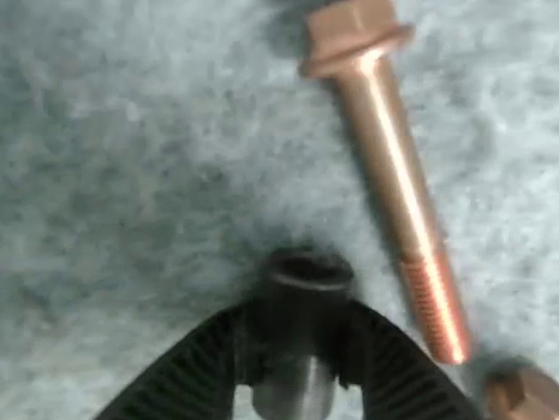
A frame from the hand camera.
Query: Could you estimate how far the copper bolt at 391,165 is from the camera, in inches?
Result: Approximately 3.4 in
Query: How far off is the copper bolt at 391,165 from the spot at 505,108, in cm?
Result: Approximately 2.1 cm
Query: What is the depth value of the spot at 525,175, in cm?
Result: Approximately 8.9 cm
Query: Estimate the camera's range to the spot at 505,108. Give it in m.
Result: Approximately 0.086 m
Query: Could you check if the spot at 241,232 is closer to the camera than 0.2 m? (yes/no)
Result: Yes
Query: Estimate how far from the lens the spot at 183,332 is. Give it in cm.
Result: Approximately 10.9 cm
